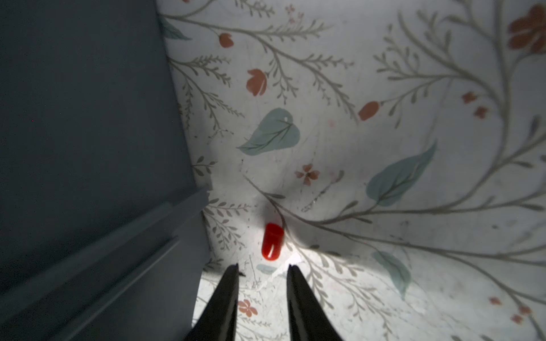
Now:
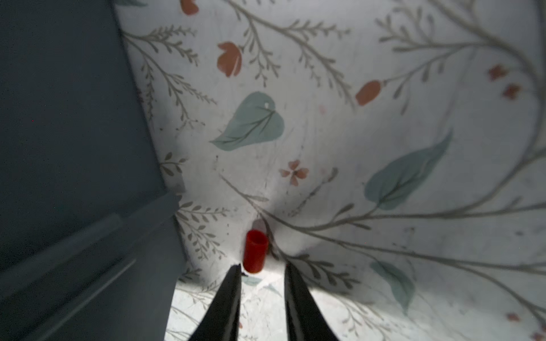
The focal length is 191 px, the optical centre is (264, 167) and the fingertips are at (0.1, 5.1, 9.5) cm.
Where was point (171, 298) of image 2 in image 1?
[198, 284]
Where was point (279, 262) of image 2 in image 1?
[292, 252]
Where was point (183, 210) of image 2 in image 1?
[210, 206]
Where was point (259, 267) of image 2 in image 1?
[276, 256]
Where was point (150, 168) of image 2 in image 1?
[185, 169]
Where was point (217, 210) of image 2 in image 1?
[239, 206]
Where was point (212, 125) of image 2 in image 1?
[239, 134]
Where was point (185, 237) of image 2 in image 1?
[210, 230]
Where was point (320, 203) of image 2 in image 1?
[329, 200]
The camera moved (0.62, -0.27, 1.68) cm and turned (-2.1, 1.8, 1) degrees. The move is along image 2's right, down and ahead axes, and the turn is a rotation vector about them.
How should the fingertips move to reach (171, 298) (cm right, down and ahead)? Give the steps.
Same point in image 1: (198, 284)
Lens distortion: small
Corrected for the turn = (198, 284) rotated by (2.1, -1.8, -1) degrees = (195, 277)
Shift in x = 195 - 171 = 24 px
Pixels from centre = 195 - 264 = -69 px
Depth = (focal length * move right - pixels from centre * move ahead) / shift = (191 * 0.62 - (-69) * 1.68) / 24 = (118.42 - (-115.92)) / 24 = 234.34 / 24 = 9.8 cm
Right of the camera ~ -4.7 cm
Down from the camera ~ 6.2 cm
From the fingertips = (right, down, depth) - fingertips = (-4.7, 6.2, 9.8) - (0.1, 5.1, 9.5) = (-4.8, 1.1, 0.3) cm
Between the fingers? maybe
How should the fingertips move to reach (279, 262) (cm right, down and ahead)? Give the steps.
Same point in image 1: (292, 252)
Lens distortion: small
Corrected for the turn = (292, 252) rotated by (2.1, -1.8, -1) degrees = (287, 243)
Shift in y = 243 - 262 = -19 px
Pixels from centre = 243 - 167 = 76 px
Depth = (focal length * move down - pixels from centre * move ahead) / shift = (191 * (-0.27) - 76 * 1.68) / (-19) = (-51.57 - 127.68) / (-19) = -179.25 / (-19) = 9.4 cm
Right of the camera ~ 0.7 cm
Down from the camera ~ 4.4 cm
From the fingertips = (right, down, depth) - fingertips = (0.7, 4.4, 9.4) - (0.1, 5.1, 9.5) = (0.6, -0.7, -0.1) cm
Between the fingers? yes
